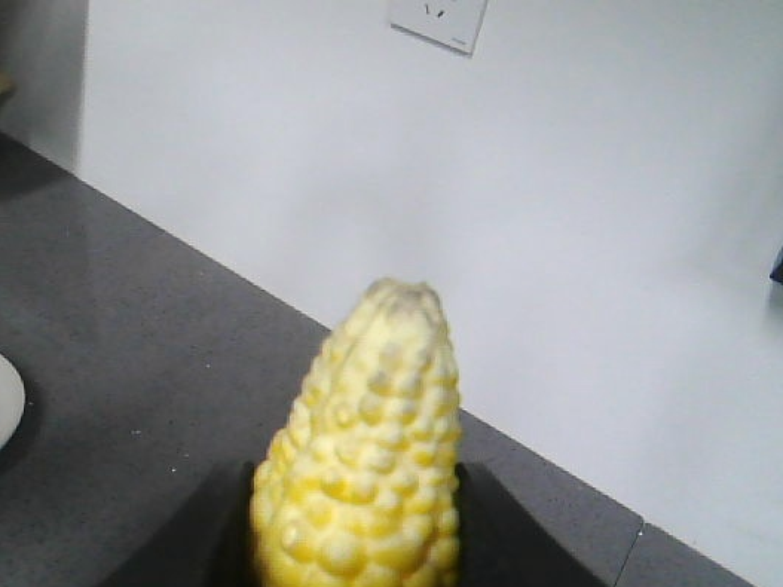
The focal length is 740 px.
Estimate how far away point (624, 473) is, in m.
0.746
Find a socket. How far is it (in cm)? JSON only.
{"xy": [449, 23], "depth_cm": 66.8}
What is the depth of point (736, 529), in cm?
70.1
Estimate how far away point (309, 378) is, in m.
0.114
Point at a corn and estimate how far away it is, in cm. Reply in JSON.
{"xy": [352, 516], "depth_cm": 10.0}
